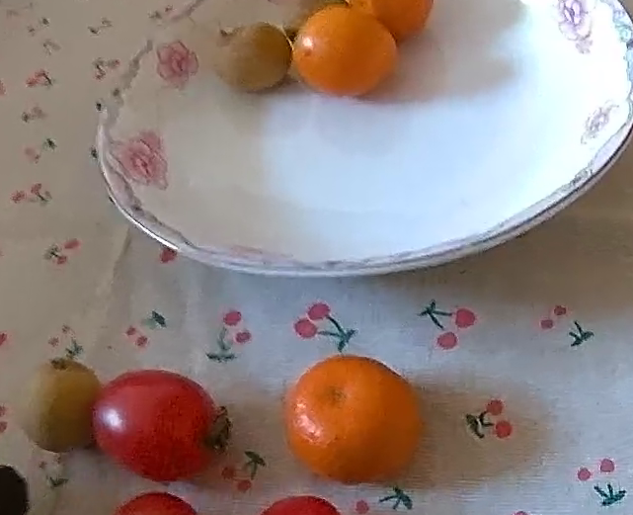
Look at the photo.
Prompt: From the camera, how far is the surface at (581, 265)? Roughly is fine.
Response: 21 centimeters.

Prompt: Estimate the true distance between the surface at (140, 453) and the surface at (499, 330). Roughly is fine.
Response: 11 centimeters.

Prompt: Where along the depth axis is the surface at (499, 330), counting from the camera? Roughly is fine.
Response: 21 centimeters.

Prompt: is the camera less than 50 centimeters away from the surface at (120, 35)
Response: Yep.

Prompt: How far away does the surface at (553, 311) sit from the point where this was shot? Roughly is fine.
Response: 21 centimeters.

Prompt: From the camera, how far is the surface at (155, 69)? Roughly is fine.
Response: 28 centimeters.

